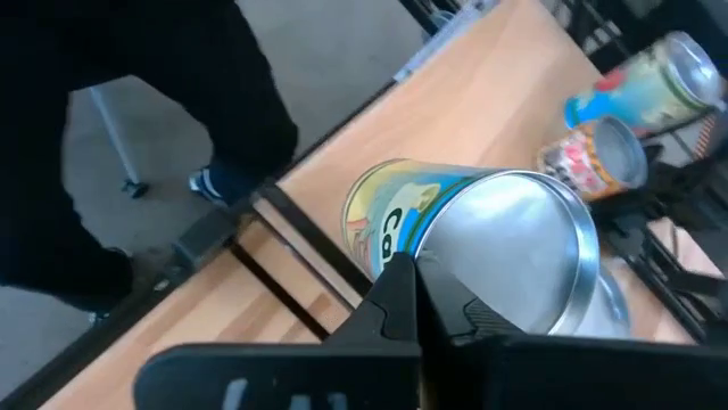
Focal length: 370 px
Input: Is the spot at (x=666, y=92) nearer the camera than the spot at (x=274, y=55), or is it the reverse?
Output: The spot at (x=666, y=92)
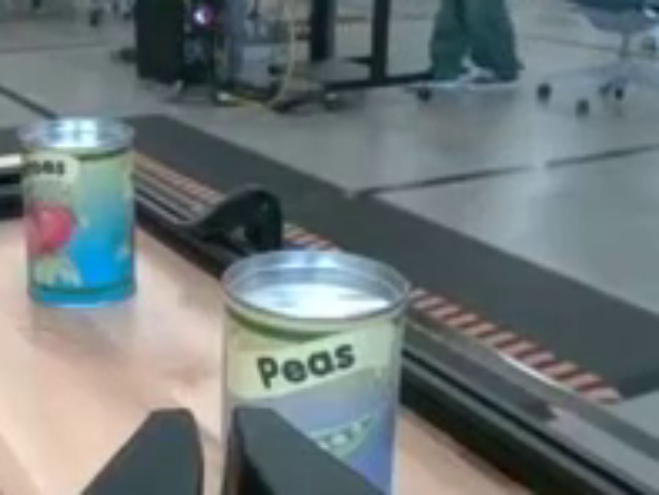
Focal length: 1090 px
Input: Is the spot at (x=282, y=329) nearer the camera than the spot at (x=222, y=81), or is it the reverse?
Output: The spot at (x=282, y=329)
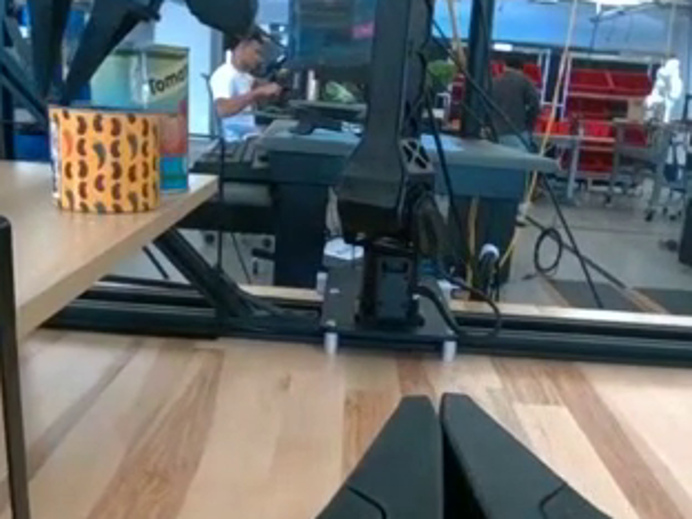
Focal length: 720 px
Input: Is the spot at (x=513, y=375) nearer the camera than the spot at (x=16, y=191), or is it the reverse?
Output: The spot at (x=16, y=191)
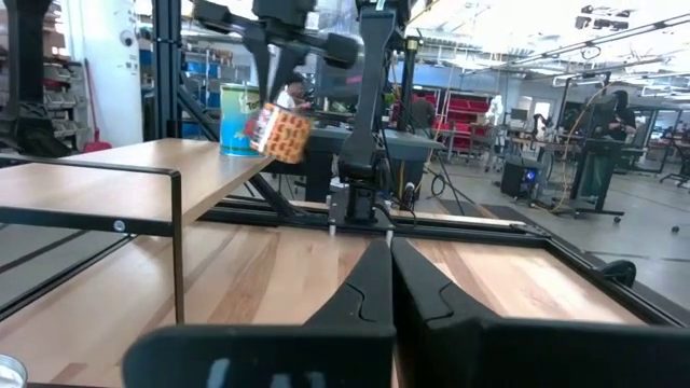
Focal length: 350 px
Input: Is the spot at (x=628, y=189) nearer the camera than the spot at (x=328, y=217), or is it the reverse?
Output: The spot at (x=328, y=217)
